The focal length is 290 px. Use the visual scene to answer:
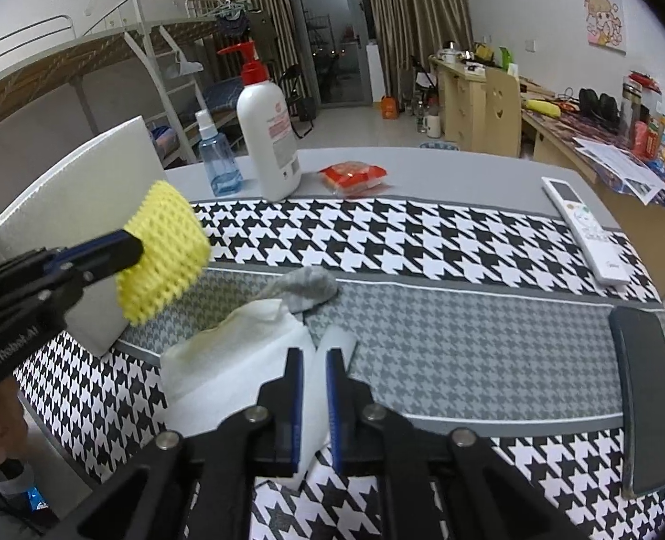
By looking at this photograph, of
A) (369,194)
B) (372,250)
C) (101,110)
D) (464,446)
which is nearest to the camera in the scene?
(464,446)

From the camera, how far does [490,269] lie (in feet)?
0.755

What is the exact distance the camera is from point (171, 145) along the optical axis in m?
1.673

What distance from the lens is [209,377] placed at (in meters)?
0.172

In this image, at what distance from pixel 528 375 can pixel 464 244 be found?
137 mm

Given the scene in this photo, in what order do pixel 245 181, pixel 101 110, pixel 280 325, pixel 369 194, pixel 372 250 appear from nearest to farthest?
pixel 280 325
pixel 372 250
pixel 369 194
pixel 245 181
pixel 101 110

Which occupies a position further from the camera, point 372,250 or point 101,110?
point 101,110

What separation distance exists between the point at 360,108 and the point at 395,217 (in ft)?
12.298

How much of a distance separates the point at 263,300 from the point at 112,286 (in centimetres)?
14.9

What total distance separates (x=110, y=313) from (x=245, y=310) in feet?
0.465

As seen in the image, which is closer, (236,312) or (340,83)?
(236,312)

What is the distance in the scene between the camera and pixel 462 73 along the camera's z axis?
1.300 metres

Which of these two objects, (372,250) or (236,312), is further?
(372,250)

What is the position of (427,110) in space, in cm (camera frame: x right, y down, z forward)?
(92.0, -151.8, 239.4)

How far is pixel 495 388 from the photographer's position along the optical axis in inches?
6.17

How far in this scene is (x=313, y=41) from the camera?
290.9 centimetres

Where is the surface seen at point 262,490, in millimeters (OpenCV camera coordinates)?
(-38, 126, 130)

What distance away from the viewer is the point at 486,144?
107.4 centimetres

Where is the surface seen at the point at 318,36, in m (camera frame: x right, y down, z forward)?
(-0.112, -2.985, 2.846)

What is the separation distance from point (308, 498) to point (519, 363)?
16.0 cm

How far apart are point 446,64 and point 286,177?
7.394 ft

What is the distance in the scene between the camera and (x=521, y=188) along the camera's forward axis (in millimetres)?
320

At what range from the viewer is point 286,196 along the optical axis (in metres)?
0.357
